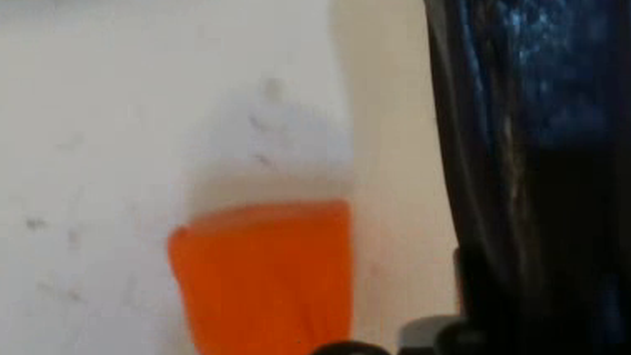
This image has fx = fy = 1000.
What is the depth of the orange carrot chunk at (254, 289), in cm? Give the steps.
Real size ≈ 5.3 cm
Endpoints: (183, 297), (351, 280)
Size in the image = √((351 − 183)² + (297 − 280)²) = 169 px
Distance = focal length × real size ÷ size in the image = 1000 × 5.3 ÷ 169 = 31.4 cm
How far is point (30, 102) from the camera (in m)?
0.37
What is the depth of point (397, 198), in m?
0.35
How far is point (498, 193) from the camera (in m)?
0.16
